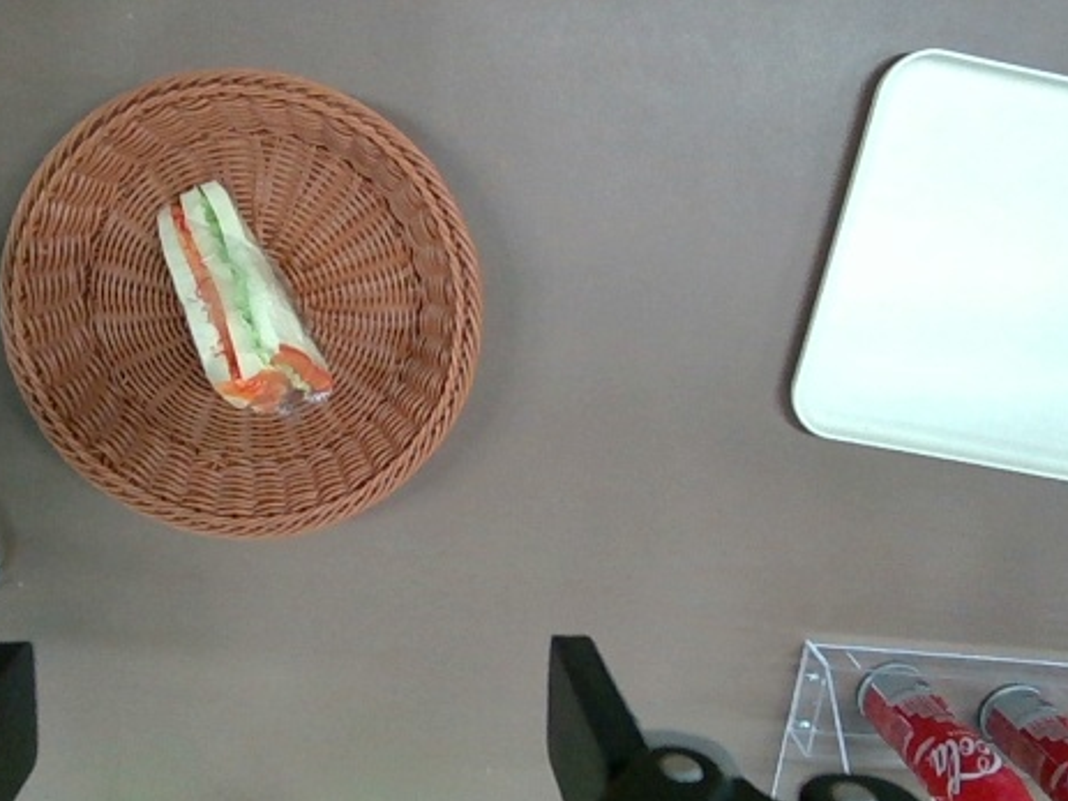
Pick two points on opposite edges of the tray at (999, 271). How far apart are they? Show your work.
True span ≈ 26.6 cm
Edge pixels: (966, 461), (1036, 73)
Apparent span = √((1036 − 966)² + (461 − 73)²) = 394 px
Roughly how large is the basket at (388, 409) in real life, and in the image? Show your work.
True span ≈ 29.2 cm
Edge pixels: (1, 304), (480, 304)
Apparent span = 480 − 1 = 479 px
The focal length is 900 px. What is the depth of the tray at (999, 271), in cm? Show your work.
Distance from the camera = focal length × true span / apparent span = 900 × 26.6 / 394 = 60.8 cm
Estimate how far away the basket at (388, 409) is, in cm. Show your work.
Distance from the camera = focal length × true span / apparent span = 900 × 29.2 / 479 = 54.9 cm
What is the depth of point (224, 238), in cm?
52.9
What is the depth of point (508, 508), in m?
0.63
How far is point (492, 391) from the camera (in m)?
0.61
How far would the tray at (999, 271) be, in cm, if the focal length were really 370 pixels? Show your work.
Distance from the camera = focal length × true span / apparent span = 370 × 26.6 / 394 = 25.0 cm
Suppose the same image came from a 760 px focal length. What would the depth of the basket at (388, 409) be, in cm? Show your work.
Distance from the camera = focal length × true span / apparent span = 760 × 29.2 / 479 = 46.3 cm
